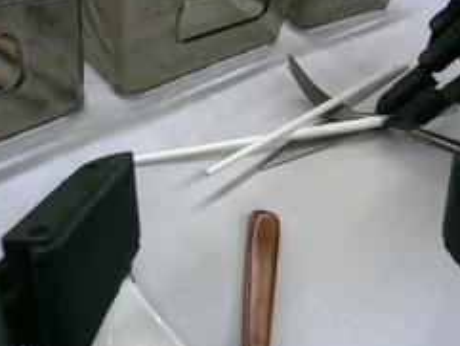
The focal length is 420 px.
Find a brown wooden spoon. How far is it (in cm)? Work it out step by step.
Location: (260, 289)
Opposite edges: (242, 291), (273, 293)
Size in the image = sqrt((273 - 242)^2 + (293 - 291)^2) = 31 px
True size ≈ 1.4 cm
Depth = focal length * true size / size in the image = 420 * 1.4 / 31 = 19.0 cm
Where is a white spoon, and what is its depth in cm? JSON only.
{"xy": [132, 337], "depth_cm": 15.6}
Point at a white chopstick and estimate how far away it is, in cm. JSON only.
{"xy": [266, 142], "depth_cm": 25.6}
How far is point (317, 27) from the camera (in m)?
0.38
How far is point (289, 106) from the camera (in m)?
0.29
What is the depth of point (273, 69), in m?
0.32
